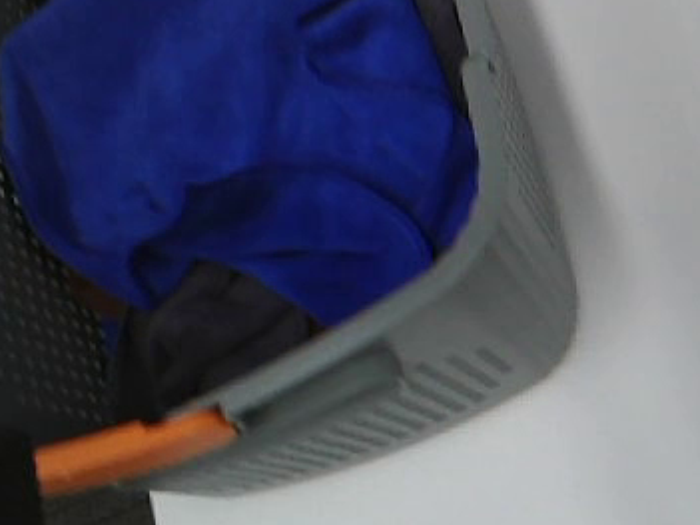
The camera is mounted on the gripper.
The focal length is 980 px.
The side-to-side move that centers the gripper on the towel at (226, 100) is 103 mm left.
To line up with the grey perforated basket at (489, 300), the gripper must shift right.
In the gripper's forward direction, the gap from the tips to the grey perforated basket at (489, 300) measures 222 mm.
